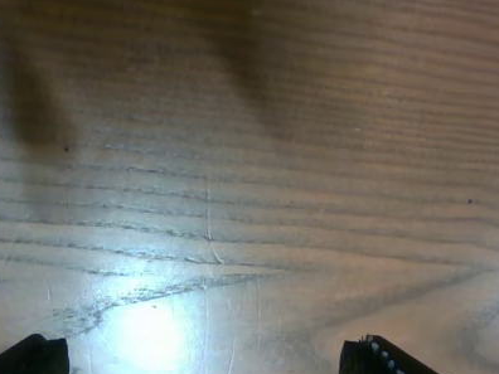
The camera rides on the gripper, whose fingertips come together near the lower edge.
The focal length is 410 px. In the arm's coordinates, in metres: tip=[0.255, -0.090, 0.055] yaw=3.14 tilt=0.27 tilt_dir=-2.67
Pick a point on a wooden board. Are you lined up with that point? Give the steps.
Wooden board: at (202, 178)
Going straight down, the gripper lands at: (162, 246)
Gap right in the image ≈ 0.016 m
Gap up in the image ≈ 0.026 m
Image right, in the arm's axes = (cos(yaw), sin(yaw)) = (cos(3.14), sin(3.14)) = (-1.000, 0.002)
Image up, in the arm's axes = (-sin(yaw), cos(yaw)) = (-0.002, -1.000)
Move = gap right × image right + gap up × image up = 0.016 × (-1.000, 0.002) + 0.026 × (-0.002, -1.000) = (-0.016, -0.026) m
Target = tip + move = (0.255, -0.090) + (-0.016, -0.026) = (0.239, -0.116) m
Length of the move = √((-0.016)² + (-0.026)²) = 0.031 m
Lined up (within 0.02 m)? 0.031 ≥ 0.02, so no
